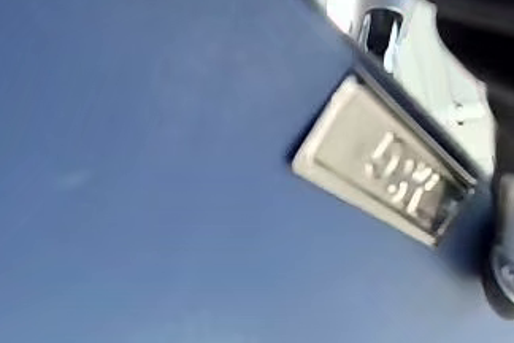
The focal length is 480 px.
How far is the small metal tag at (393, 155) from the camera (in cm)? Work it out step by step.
Physical size ≈ 1.8 cm
Opposite edges: (357, 207), (416, 124)
Apparent size = √((416 − 357)² + (207 − 124)²) = 102 px
Distance = focal length × physical size / apparent size = 480 × 1.8 / 102 = 8.5 cm
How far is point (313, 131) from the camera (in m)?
0.08
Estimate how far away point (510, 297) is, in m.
0.10
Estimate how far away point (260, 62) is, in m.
0.07
